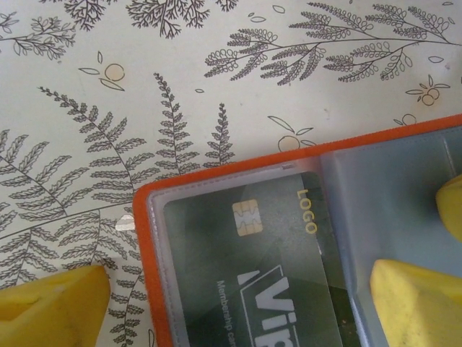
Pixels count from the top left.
Operator: Before approaching the dark chip card seen at [257, 265], how far must I move horizontally and vertically to be lined up?
Robot: right: 0.006m, then up: 0.003m
Operator: Along the viewing direction, how far away is the dark chip card seen at [257, 265]?
a: 0.094m
b: 0.160m
Robot: a
